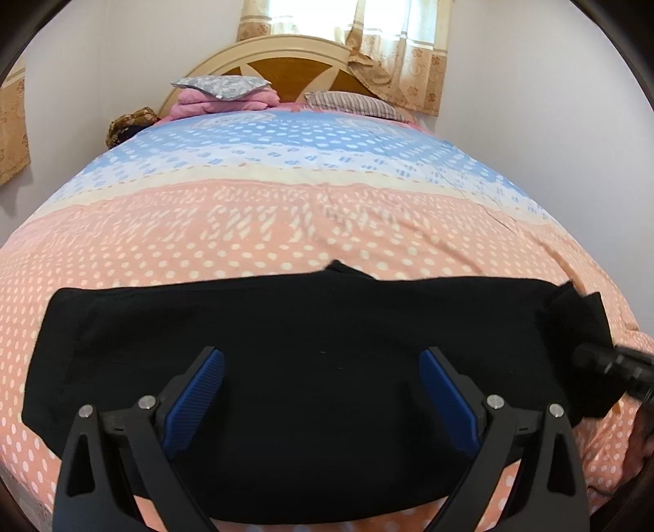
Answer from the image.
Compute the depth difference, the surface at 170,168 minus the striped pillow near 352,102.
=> -85.5 centimetres
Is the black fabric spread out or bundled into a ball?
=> The black fabric is spread out mostly flat.
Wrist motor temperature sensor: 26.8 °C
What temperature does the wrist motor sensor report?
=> The wrist motor sensor reports a temperature of 26.8 °C.
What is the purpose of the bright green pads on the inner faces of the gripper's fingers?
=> The pads are blue, not green; they appear intended for gripping.
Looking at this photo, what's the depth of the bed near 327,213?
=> 30.0 centimetres
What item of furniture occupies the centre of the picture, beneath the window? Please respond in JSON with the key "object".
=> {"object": "bed"}
